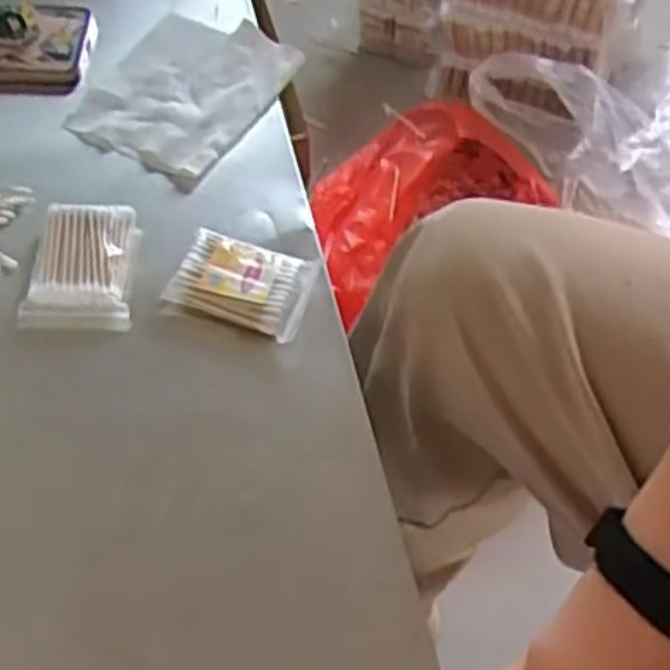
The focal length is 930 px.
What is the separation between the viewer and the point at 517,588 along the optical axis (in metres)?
0.94

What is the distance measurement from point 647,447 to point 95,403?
0.30 m

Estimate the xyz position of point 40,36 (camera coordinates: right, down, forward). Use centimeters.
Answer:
(-21.6, -21.9, 68.1)

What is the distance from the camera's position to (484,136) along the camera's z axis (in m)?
1.14

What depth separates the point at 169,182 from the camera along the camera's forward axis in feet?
2.04

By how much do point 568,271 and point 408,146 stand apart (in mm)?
652

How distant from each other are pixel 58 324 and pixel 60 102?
7.42 inches

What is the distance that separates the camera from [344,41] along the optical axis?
133.8cm

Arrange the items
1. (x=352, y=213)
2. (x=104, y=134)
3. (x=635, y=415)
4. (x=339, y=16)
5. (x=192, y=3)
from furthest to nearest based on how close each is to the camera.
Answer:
(x=339, y=16)
(x=352, y=213)
(x=192, y=3)
(x=104, y=134)
(x=635, y=415)

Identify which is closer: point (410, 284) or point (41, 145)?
point (410, 284)

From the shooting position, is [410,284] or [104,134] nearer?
[410,284]

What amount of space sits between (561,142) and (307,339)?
0.71 meters

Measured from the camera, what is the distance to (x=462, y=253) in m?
0.53

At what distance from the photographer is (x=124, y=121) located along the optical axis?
65.6 centimetres

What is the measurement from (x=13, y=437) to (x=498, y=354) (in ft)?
0.90

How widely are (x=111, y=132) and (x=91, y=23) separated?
122mm

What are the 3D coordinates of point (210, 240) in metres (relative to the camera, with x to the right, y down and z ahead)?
(-0.078, -0.059, 0.583)

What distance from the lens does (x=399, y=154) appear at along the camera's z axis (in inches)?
42.46

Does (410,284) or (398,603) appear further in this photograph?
(410,284)

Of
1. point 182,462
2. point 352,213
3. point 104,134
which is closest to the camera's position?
point 182,462

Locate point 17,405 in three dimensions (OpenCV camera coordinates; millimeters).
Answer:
(-183, 40, 528)

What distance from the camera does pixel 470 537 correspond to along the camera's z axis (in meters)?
0.68

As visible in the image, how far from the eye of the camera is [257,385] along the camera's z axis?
1.822 ft
